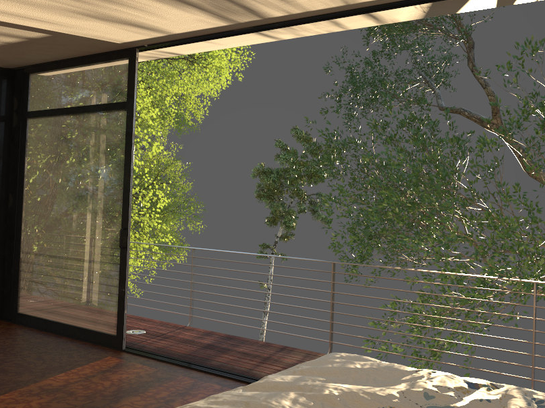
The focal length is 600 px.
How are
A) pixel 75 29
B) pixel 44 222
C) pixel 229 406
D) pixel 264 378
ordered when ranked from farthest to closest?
pixel 44 222 > pixel 75 29 > pixel 264 378 > pixel 229 406

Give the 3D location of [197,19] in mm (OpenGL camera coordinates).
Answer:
(-480, 1194, -3865)

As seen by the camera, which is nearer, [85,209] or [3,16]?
[3,16]

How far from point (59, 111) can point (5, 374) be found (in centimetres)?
243

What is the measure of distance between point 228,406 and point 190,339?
3615 mm

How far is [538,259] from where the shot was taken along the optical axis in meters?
7.46

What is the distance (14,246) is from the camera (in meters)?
6.11

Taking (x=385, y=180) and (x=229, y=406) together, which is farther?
(x=385, y=180)

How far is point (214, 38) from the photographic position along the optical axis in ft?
14.9

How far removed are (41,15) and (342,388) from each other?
2813 mm

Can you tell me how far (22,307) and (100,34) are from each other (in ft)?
9.64

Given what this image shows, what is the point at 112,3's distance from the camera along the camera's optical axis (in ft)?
10.9

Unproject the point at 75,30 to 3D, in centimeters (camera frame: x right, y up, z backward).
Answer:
(-132, 118, -414)

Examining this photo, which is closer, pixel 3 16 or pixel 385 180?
pixel 3 16

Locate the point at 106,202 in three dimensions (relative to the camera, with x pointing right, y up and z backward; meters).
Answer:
(-1.40, 0.01, -5.19)

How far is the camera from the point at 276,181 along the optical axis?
76.8ft

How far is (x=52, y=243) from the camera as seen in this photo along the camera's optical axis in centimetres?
566

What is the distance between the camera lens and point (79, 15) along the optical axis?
12.0ft

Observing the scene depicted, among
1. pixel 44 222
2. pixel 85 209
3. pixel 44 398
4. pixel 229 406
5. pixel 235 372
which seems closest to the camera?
pixel 229 406

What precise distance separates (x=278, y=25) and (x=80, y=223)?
256 centimetres

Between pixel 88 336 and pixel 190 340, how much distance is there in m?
0.86

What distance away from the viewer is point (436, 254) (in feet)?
29.0

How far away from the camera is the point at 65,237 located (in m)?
5.54
